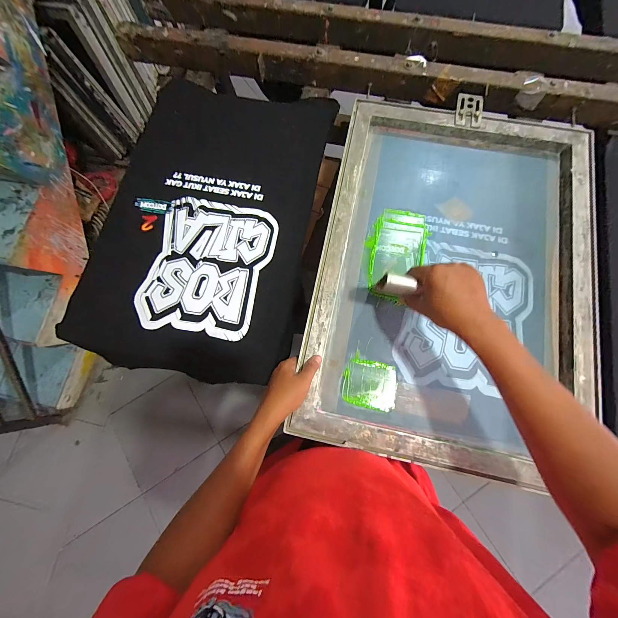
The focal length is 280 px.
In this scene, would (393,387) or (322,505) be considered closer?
(322,505)

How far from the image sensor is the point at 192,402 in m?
1.368

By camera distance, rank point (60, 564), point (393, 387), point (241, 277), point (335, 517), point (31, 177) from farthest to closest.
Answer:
point (60, 564), point (31, 177), point (241, 277), point (393, 387), point (335, 517)

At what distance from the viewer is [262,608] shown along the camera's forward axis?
20.2 cm

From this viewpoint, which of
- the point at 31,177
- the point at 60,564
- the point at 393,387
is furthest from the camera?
the point at 60,564

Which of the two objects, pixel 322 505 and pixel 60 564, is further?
pixel 60 564

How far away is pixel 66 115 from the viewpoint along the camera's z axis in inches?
47.04

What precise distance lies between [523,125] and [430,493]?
737mm

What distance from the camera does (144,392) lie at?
136.5cm

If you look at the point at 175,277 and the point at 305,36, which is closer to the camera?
the point at 175,277

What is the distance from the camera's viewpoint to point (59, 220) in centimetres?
110.4

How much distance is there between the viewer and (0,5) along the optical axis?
0.806 metres

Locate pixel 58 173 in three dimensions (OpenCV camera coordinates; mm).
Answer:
(-952, -513, 1052)

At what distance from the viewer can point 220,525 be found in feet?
1.107

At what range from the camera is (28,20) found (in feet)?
2.848

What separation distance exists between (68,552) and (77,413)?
0.571m

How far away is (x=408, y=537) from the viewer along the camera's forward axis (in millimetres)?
247

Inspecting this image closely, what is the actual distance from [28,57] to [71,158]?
454mm

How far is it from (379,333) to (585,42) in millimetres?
761

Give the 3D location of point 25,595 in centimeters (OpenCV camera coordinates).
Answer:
(-125.6, 126.9, 123.0)

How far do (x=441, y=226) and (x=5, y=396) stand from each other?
6.163 feet

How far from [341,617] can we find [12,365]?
61.47 inches

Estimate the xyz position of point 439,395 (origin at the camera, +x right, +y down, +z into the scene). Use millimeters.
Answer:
(221, 146, 469)
